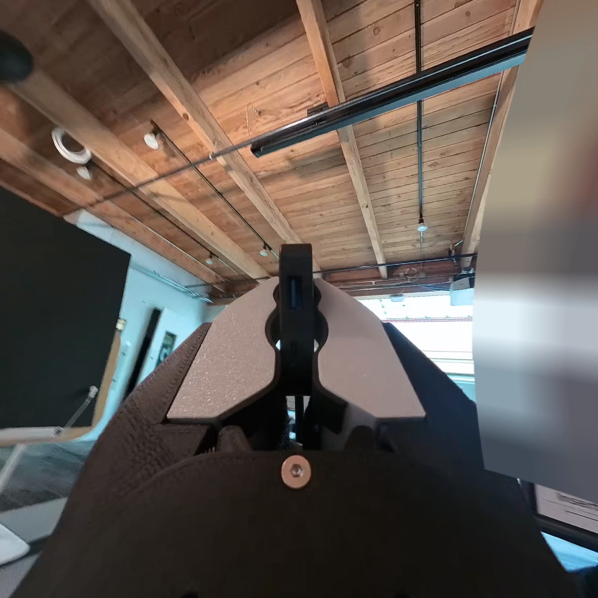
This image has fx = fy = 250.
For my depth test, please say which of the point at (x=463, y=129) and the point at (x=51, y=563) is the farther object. The point at (x=463, y=129)
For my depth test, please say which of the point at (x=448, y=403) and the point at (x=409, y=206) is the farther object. The point at (x=409, y=206)
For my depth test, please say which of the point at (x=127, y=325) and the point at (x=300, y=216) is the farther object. The point at (x=127, y=325)
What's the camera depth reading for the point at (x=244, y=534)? 0.04 meters
